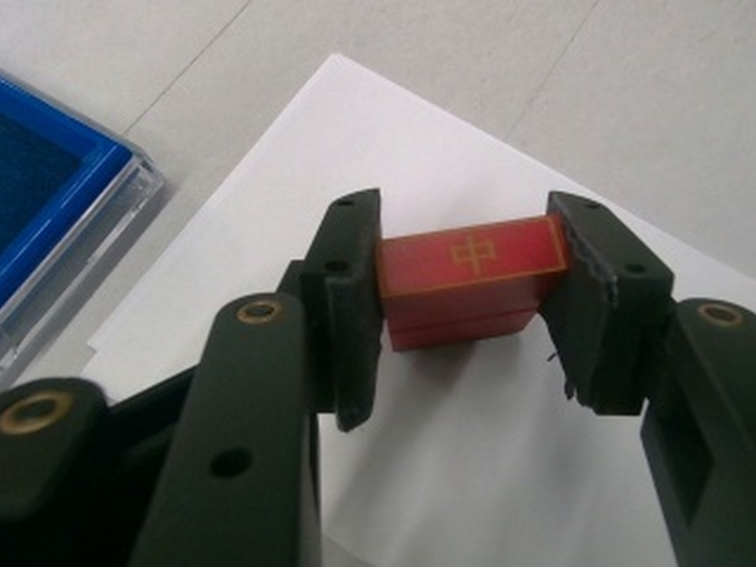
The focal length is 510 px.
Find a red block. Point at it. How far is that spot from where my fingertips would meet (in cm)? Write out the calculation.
Where the fingertips would meet: at (450, 261), depth ≈ 10.8 cm
Red block: at (466, 277), depth ≈ 9.3 cm
Ahead = object depth − fingertip depth = 9.3 − 10.8 = -1.5 cm
Right of the fingertips ≈ 0.2 cm
Down from the fingertips ≈ 0.4 cm
Straight-line distance = √(ahead² + right² + down²) = √((-1.5)² + 0.2² + 0.4²) = 1.6 cm
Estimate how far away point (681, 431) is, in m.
0.076
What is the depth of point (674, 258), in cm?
13.5
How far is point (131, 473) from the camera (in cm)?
6.3
